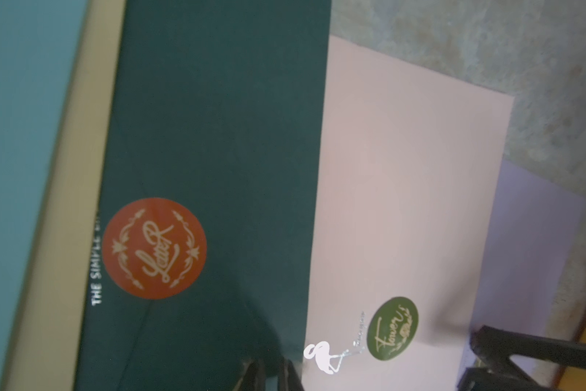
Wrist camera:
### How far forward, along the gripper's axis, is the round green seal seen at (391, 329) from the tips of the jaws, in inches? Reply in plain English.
Counting only the direction the gripper points, the round green seal seen at (391, 329) is ahead of the jaw tips by 0.8in.

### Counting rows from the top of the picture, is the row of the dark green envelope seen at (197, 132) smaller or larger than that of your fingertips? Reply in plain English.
The row number is smaller for the dark green envelope seen at (197, 132).

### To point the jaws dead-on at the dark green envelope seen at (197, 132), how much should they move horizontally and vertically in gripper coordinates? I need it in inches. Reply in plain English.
To center the dark green envelope seen at (197, 132) on the tool axis, the gripper moves 0.9in to the left and 3.1in up.

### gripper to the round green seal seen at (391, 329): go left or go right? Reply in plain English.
From the hand's current position, the round green seal seen at (391, 329) is to the right.

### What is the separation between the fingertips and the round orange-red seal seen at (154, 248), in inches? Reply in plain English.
The distance from the fingertips to the round orange-red seal seen at (154, 248) is 2.4in.

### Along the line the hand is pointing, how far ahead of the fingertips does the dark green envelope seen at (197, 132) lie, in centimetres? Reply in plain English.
The axial distance from the jaws to the dark green envelope seen at (197, 132) is 1.7cm.

